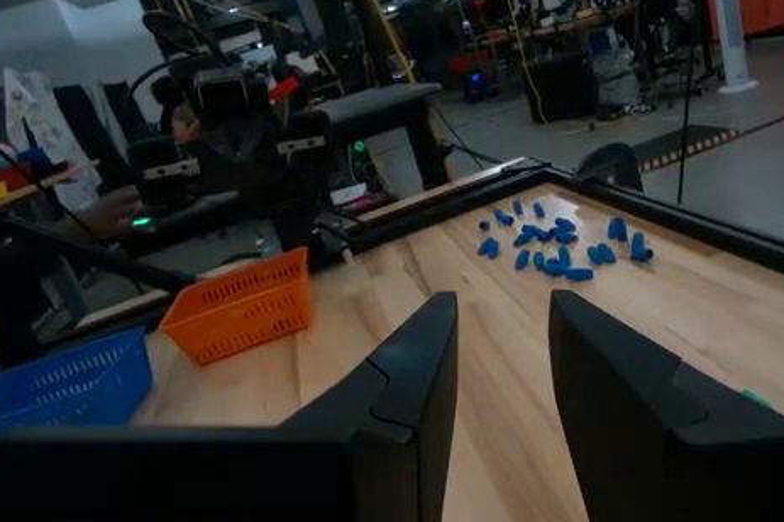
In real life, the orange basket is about 0.14 metres long.
